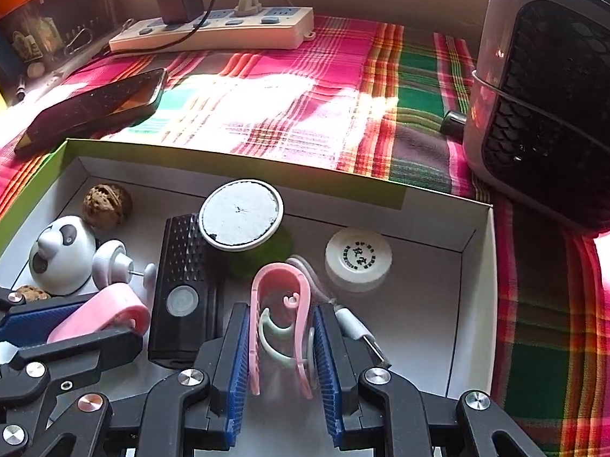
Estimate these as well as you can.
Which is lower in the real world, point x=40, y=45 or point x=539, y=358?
point x=539, y=358
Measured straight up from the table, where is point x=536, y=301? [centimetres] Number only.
0.0
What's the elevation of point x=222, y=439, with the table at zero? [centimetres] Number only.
4.9
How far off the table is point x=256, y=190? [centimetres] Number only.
3.4
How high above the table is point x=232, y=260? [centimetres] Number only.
1.6
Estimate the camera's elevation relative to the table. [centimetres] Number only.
12.9
